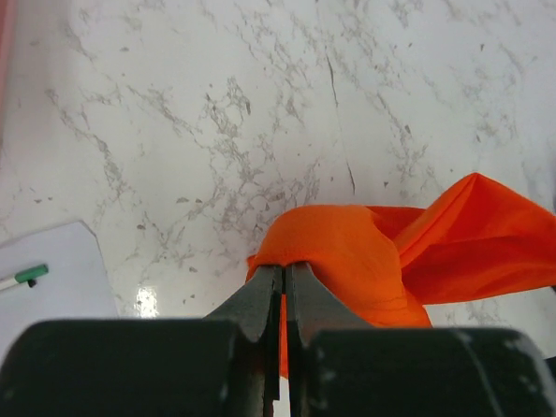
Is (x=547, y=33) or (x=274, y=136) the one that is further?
(x=547, y=33)

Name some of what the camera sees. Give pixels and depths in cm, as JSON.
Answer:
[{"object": "green-capped pen", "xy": [18, 279], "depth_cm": 42.9}]

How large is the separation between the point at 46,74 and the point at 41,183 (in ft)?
0.485

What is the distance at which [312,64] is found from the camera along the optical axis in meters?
0.562

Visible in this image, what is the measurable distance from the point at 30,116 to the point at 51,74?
63 millimetres

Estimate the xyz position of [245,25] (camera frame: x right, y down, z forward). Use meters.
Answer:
(-0.049, -0.276, 0.553)

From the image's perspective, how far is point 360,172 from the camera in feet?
1.782

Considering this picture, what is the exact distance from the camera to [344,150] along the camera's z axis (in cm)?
54.5

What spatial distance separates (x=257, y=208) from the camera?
1.656ft

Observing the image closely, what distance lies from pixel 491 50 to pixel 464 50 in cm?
5.7

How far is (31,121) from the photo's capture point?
0.472m

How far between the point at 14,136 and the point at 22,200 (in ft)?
0.272

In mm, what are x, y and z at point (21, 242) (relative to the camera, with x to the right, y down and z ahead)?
(-307, 41, 443)

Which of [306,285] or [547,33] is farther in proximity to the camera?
[547,33]

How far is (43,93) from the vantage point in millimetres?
481

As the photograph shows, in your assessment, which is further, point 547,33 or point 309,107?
point 547,33

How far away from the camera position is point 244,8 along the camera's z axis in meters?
0.558

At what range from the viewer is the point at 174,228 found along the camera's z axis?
48.0 centimetres
